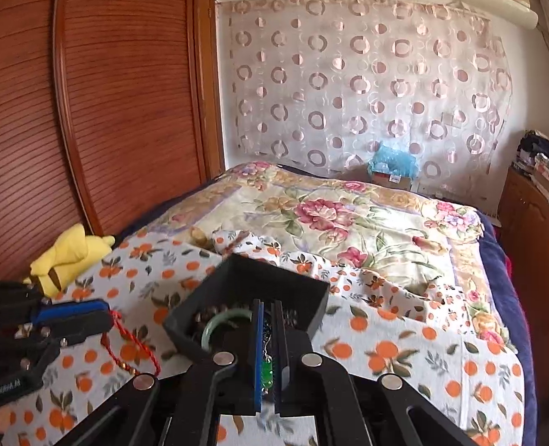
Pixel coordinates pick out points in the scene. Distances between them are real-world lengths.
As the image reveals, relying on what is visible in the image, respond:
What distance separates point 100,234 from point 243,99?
1699 mm

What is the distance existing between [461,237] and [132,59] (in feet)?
5.17

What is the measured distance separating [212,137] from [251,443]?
2.27 metres

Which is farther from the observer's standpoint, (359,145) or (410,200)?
(359,145)

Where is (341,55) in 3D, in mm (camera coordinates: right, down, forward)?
(500, -1258, 1558)

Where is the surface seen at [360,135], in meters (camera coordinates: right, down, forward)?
(0.665, -0.689, 1.827)

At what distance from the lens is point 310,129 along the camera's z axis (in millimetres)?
1964

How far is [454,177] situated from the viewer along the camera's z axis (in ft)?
5.17

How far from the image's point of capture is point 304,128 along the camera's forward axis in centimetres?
197.9

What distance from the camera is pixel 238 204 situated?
1125 millimetres

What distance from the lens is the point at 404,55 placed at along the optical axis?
1.37 meters

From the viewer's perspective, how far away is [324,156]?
2.03 metres

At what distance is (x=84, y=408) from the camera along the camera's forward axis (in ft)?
0.54

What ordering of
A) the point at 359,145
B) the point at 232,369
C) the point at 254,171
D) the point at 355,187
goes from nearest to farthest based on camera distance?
the point at 232,369, the point at 355,187, the point at 254,171, the point at 359,145

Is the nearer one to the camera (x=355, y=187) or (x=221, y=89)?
(x=355, y=187)

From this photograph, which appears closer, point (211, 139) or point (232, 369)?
point (232, 369)

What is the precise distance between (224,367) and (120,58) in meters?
1.10

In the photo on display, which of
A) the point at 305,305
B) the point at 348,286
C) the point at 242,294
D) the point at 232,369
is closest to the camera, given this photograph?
the point at 232,369

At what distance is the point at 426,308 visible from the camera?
1.688 ft

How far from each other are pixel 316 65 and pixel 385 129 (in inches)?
27.93

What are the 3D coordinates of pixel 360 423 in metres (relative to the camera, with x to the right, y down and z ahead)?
(0.023, 0.050, 0.047)

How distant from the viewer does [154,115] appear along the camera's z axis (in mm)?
967

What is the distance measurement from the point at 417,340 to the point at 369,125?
184.5 centimetres
